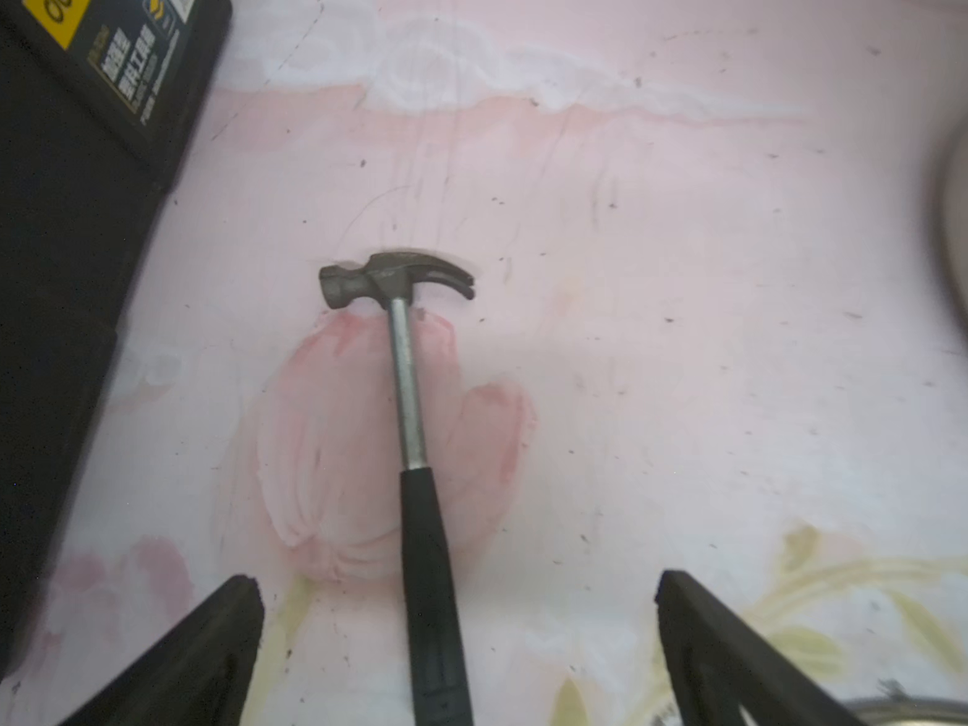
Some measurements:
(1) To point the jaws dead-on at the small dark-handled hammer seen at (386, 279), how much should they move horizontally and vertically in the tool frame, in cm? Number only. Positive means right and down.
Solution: [-3.1, -3.8]
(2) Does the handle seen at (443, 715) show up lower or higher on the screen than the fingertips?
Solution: lower
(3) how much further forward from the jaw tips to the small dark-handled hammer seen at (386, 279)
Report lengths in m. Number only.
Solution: 0.108
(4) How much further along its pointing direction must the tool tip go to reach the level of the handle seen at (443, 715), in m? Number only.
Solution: 0.008
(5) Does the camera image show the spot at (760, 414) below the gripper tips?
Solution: no
